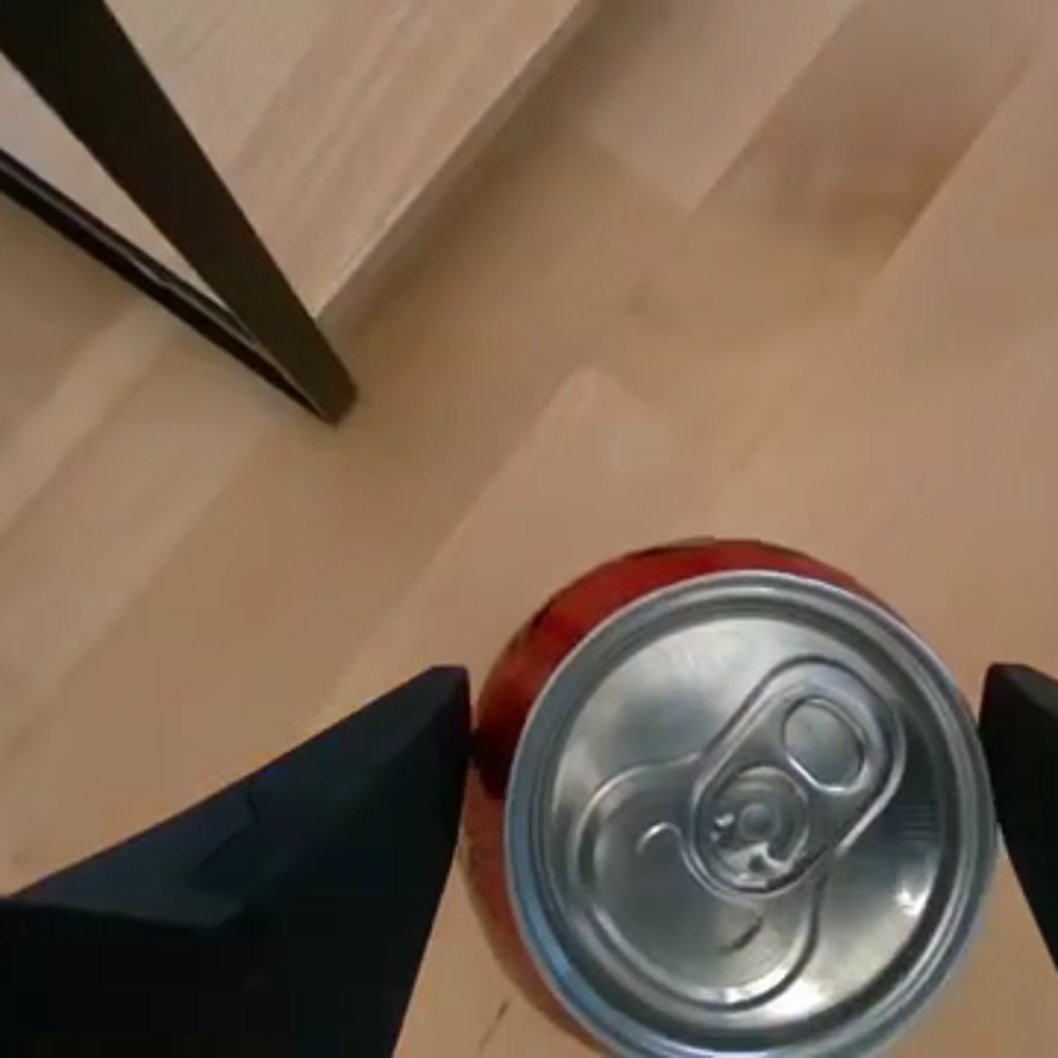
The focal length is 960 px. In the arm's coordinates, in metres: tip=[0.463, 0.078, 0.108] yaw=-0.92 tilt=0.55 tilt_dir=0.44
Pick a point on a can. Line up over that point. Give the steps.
Can: at (733, 839)
Going straight down, the gripper lands at: (716, 705)
Gap right in the picture ≈ 0.000 m
Gap up in the picture ≈ -0.014 m
Picture right, in the arm's axes = (cos(yaw), sin(yaw)) = (cos(-0.92), sin(-0.92)) = (0.606, -0.796)
Picture up, in the arm's axes = (-sin(yaw), cos(yaw)) = (0.796, 0.606)
Move = gap right * picture right + gap up * picture up = 0.000 * (0.606, -0.796) + (-0.014) * (0.796, 0.606) = (-0.011, -0.008) m
New position = tip + move = (0.463, 0.078) + (-0.011, -0.008) = (0.452, 0.070) m
Length of the move = sqrt((-0.011)^2 + (-0.008)^2) = 0.014 m
Lined up to begin with (within 0.02 m)? 0.014 < 0.02, so yes
